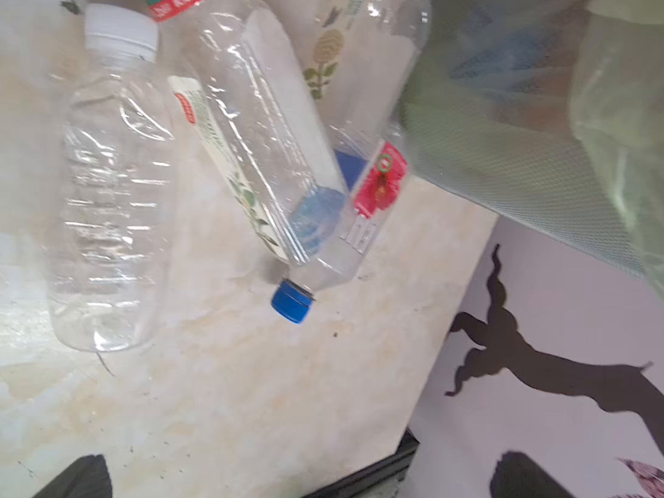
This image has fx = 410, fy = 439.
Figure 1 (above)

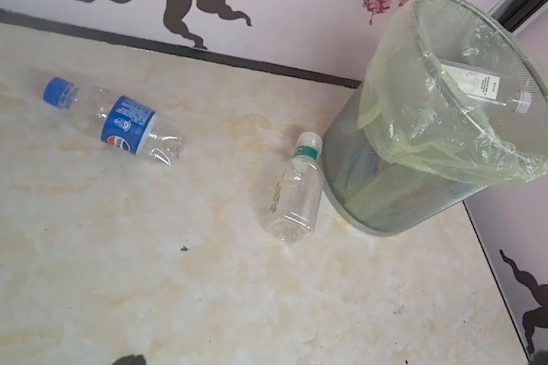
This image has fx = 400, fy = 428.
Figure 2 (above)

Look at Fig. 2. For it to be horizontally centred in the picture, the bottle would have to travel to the right.
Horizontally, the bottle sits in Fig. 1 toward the left.
